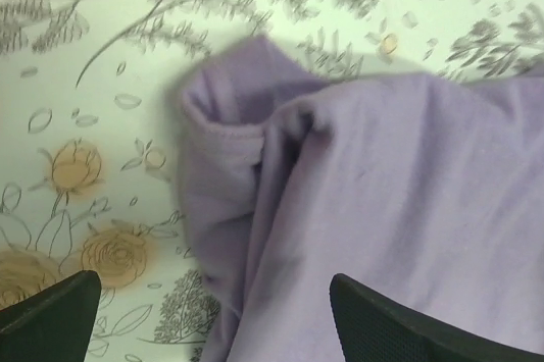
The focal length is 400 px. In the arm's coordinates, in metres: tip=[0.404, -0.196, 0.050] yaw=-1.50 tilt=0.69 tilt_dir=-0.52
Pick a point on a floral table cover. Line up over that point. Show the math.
Floral table cover: at (38, 120)
Spot straight below the gripper: (185, 256)
Offset right in the picture ≈ -0.052 m
Offset up in the picture ≈ 0.059 m
Picture right, in the arm's axes = (cos(yaw), sin(yaw)) = (cos(-1.50), sin(-1.50)) = (0.071, -0.997)
Picture up, in the arm's axes = (-sin(yaw), cos(yaw)) = (0.997, 0.071)
Move = offset right × picture right + offset up × picture up = -0.052 × (0.071, -0.997) + 0.059 × (0.997, 0.071) = (0.055, 0.056) m
New position = tip + move = (0.404, -0.196) + (0.055, 0.056) = (0.459, -0.140) m
Length of the move = √(0.055² + 0.056²) = 0.078 m
Lined up before moving (within 0.02 m)? 0.078 ≥ 0.02, so no
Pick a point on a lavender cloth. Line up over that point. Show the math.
Lavender cloth: at (403, 184)
Spot straight below the gripper: (185, 256)
Offset right in the picture ≈ 0.107 m
Offset up in the picture ≈ 0.026 m
Picture right, in the arm's axes = (cos(yaw), sin(yaw)) = (cos(-1.50), sin(-1.50)) = (0.071, -0.997)
Picture up, in the arm's axes = (-sin(yaw), cos(yaw)) = (0.997, 0.071)
Move = offset right × picture right + offset up × picture up = 0.107 × (0.071, -0.997) + 0.026 × (0.997, 0.071) = (0.034, -0.105) m
New position = tip + move = (0.404, -0.196) + (0.034, -0.105) = (0.438, -0.301) m
Length of the move = √(0.034² + (-0.105)²) = 0.110 m
Lined up before moving (within 0.02 m)? 0.110 ≥ 0.02, so no
